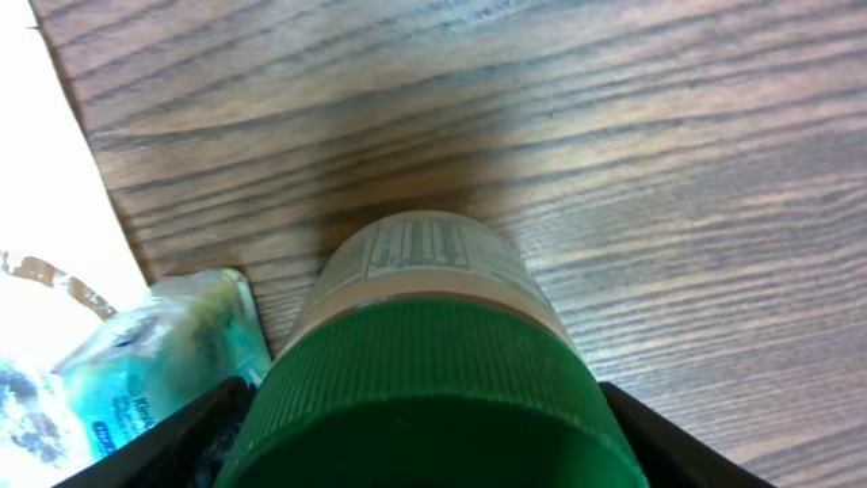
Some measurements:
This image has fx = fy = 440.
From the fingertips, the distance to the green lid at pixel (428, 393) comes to 42 millimetres.
